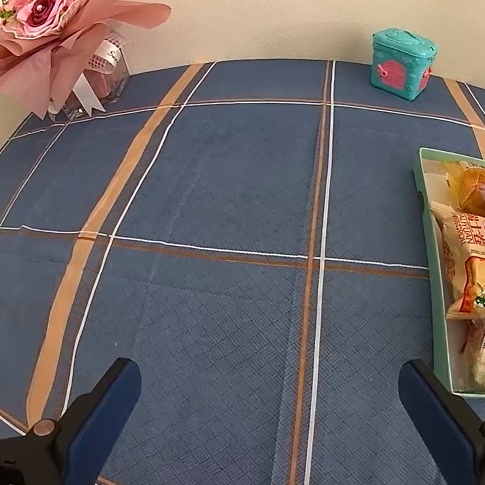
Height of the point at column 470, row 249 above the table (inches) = 1.9
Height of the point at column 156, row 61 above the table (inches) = 0.6
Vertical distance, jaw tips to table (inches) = 3.4
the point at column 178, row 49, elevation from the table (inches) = 1.3
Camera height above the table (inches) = 8.5
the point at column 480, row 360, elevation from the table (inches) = 1.3
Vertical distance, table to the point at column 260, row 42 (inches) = 1.1
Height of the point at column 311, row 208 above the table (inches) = 0.0
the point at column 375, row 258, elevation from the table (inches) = 0.0
